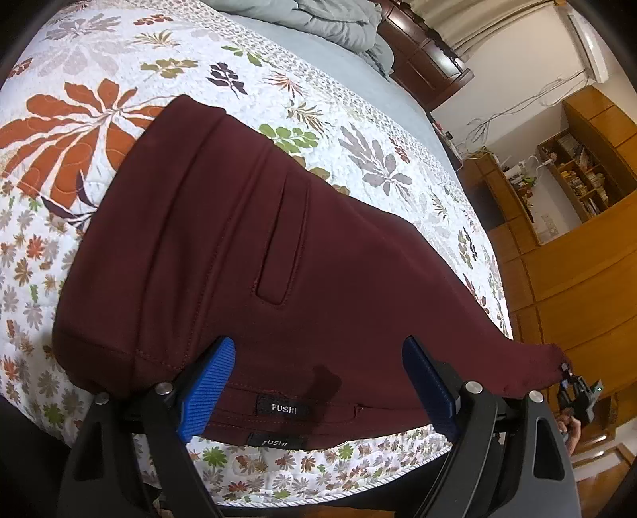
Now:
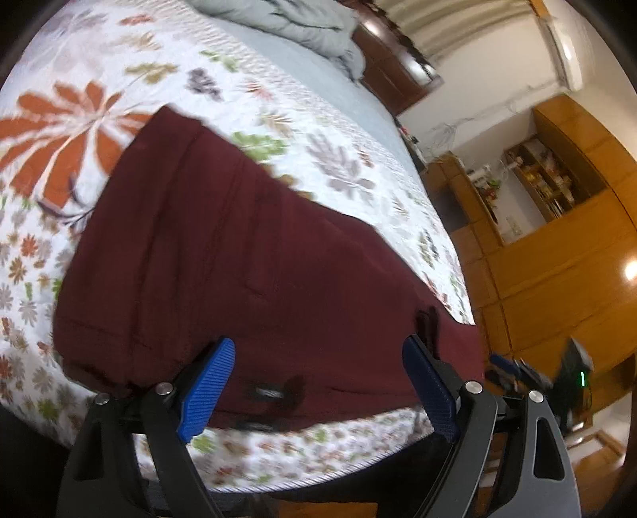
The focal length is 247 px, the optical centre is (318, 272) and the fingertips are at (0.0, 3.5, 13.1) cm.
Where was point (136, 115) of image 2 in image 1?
[150, 109]
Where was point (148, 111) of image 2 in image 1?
[163, 104]
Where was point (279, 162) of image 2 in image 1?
[310, 155]
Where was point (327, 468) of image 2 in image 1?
[349, 484]
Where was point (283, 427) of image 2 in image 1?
[305, 444]
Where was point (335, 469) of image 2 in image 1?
[357, 485]
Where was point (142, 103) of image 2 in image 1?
[158, 97]
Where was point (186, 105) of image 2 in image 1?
[207, 98]
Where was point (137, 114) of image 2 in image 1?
[151, 107]
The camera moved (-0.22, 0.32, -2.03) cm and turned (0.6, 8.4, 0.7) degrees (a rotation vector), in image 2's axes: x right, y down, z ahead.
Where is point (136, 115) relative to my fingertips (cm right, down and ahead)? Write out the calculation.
In image 1: (150, 109)
Lens distortion: too large to triangulate
Depth ≈ 13.6 cm
Right of the camera ≈ -15.8 cm
Down from the camera ≈ -13.7 cm
From the fingertips = (right, down, depth) − fingertips = (-15.8, -13.7, 13.6) − (0.0, 3.5, 13.1) = (-15.8, -17.2, 0.5) cm
Is that point where the fingertips would close? no
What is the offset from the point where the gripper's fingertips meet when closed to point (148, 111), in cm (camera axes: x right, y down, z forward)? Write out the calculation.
In image 1: (163, 104)
Lens distortion: too large to triangulate
Depth ≈ 14.8 cm
Right of the camera ≈ -15.6 cm
Down from the camera ≈ -14.7 cm
From the fingertips = (right, down, depth) − fingertips = (-15.6, -14.7, 14.8) − (0.0, 3.5, 13.1) = (-15.6, -18.2, 1.7) cm
Is that point where the fingertips would close? no
